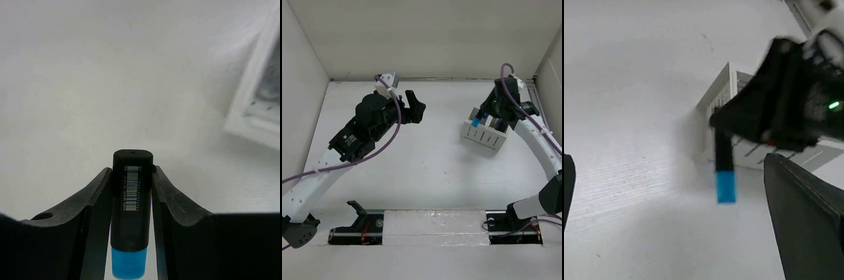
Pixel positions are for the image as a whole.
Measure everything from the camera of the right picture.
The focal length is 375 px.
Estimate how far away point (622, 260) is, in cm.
48.5
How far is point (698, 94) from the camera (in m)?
0.66
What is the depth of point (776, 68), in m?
0.33
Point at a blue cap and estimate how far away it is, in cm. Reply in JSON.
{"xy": [726, 189], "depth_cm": 38.3}
